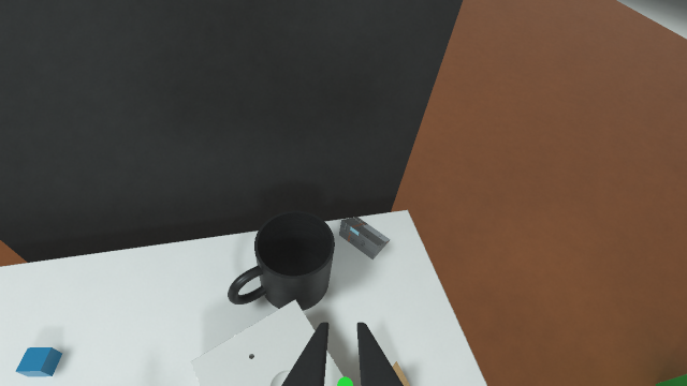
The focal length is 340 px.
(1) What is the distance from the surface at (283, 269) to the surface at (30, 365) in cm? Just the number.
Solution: 23.8
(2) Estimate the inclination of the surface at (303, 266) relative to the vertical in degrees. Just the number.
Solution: 90
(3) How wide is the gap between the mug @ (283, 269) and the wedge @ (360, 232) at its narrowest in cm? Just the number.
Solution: 4.3
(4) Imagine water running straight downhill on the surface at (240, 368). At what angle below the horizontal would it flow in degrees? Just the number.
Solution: 0
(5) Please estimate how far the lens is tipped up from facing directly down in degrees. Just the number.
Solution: 41
